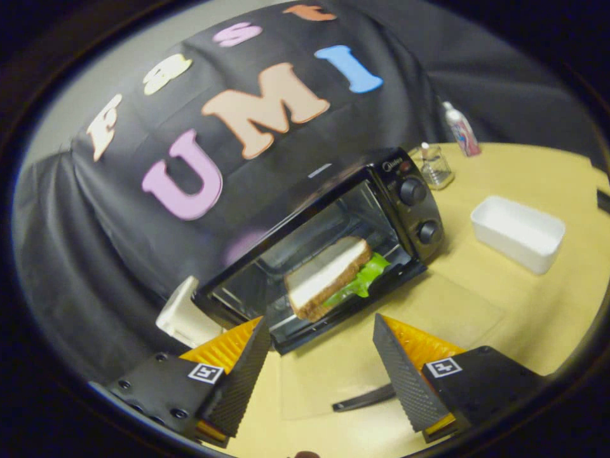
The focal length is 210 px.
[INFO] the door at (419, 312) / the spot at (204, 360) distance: 25 cm
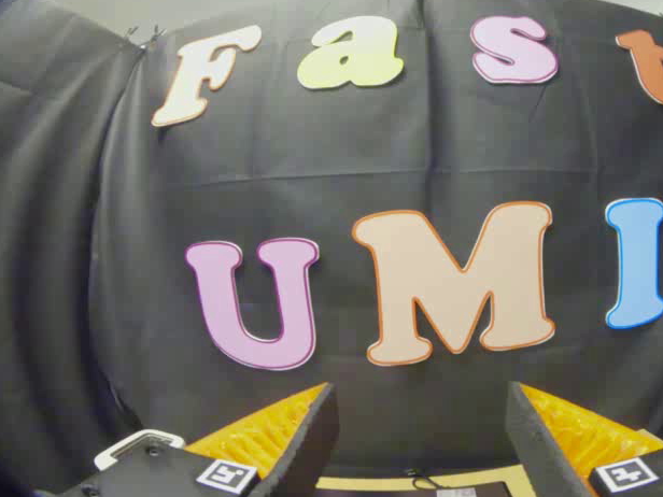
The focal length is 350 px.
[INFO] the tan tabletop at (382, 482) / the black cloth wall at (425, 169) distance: 72 cm
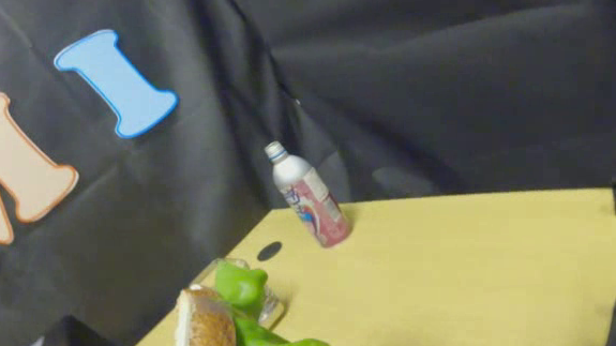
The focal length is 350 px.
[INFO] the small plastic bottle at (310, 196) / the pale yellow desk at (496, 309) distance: 31 cm
